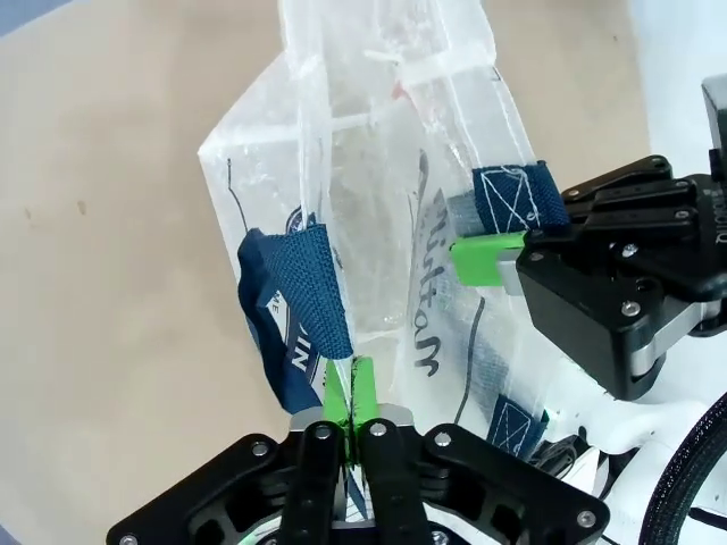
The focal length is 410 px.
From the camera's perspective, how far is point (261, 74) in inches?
12.79

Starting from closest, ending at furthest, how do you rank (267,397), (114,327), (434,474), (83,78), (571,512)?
(571,512) → (434,474) → (83,78) → (114,327) → (267,397)

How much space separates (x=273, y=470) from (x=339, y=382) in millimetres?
42

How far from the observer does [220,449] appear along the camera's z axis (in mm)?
423

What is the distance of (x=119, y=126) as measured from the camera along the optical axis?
293 millimetres

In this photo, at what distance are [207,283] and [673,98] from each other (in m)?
0.840

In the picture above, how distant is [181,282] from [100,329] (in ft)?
0.320

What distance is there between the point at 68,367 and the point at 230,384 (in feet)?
0.577

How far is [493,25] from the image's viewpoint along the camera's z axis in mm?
398

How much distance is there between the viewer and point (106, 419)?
1.178ft

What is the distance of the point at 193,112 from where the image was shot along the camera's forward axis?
0.317 metres

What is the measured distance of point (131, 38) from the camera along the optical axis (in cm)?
26.9

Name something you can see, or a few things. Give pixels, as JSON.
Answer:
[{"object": "navy strap", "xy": [298, 300]}]

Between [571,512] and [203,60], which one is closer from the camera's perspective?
[571,512]

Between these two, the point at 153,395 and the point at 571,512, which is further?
the point at 153,395

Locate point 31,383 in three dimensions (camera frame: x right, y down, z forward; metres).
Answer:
(-0.355, 0.095, 0.314)

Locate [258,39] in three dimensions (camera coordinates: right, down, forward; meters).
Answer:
(-0.104, -0.232, 0.316)

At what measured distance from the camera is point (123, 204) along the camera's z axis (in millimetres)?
316
